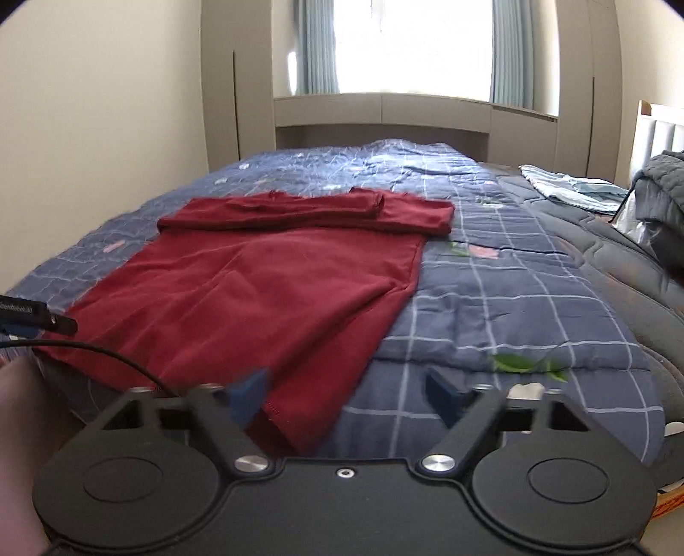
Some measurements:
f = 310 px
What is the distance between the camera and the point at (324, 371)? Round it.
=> About 19 cm
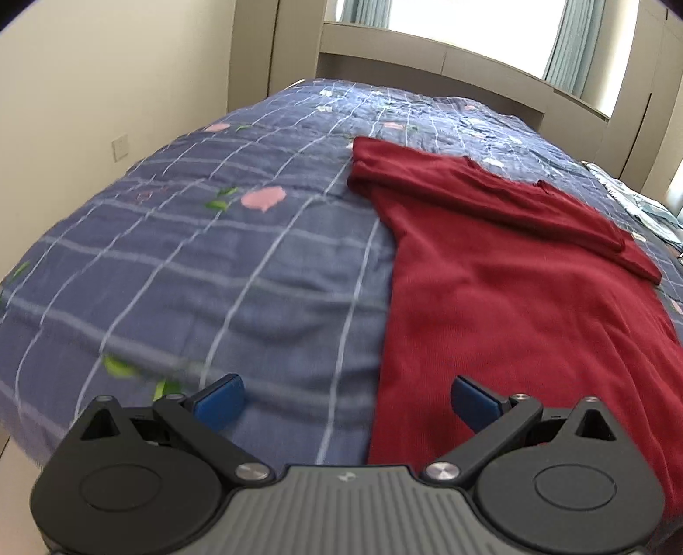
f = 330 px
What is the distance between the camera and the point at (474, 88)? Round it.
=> About 159 cm
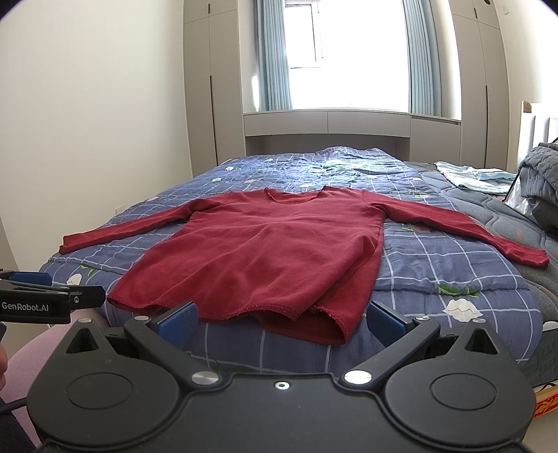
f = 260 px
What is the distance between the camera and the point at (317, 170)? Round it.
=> About 105 cm
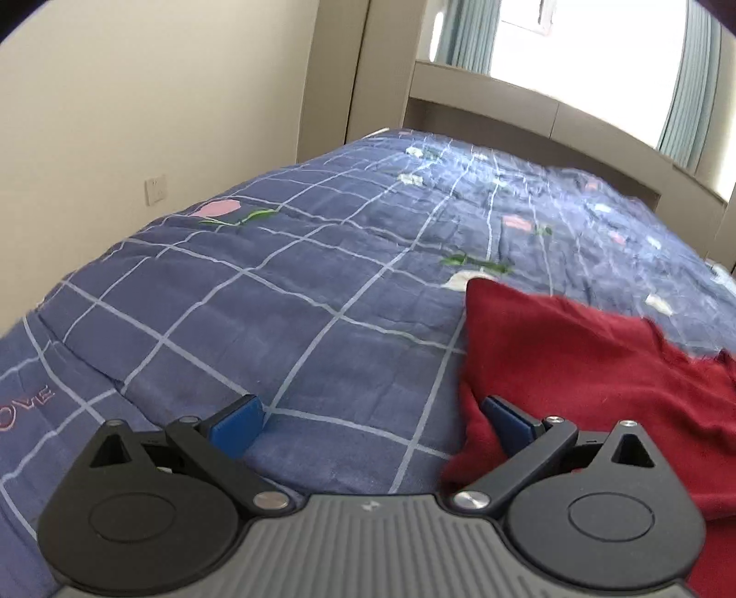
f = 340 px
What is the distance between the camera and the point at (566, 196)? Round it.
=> About 69 cm
